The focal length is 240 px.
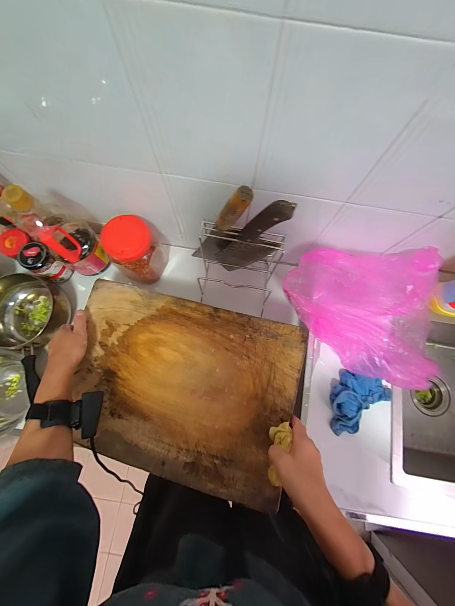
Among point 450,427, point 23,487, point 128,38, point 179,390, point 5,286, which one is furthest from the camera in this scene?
point 450,427

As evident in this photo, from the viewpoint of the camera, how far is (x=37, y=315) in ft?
1.940

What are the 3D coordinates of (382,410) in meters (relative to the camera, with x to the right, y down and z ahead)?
(0.304, 0.211, 0.475)

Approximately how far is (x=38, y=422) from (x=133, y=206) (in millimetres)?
487

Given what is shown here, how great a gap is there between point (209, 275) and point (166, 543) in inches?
21.88

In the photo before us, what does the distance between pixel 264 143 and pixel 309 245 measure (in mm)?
277

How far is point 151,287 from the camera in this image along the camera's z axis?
650 millimetres

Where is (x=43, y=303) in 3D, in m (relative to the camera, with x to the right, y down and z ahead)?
(-0.454, 0.002, 0.598)

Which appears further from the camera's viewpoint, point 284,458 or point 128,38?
point 284,458

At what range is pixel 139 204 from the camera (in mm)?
602

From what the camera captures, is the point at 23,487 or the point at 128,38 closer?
the point at 128,38

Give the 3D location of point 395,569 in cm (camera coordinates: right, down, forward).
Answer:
(66.9, 105.9, 96.1)

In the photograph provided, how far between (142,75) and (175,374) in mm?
434

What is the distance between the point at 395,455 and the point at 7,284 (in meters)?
0.884

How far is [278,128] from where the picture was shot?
28.0cm

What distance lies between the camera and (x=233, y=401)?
44.2cm

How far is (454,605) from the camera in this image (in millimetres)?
758

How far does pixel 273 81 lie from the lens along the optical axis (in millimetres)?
238

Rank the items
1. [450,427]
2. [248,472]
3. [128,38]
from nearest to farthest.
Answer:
[128,38] → [248,472] → [450,427]

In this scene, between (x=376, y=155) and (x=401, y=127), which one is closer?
(x=401, y=127)

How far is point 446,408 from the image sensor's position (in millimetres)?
692

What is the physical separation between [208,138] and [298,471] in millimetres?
455

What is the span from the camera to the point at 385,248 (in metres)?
0.499
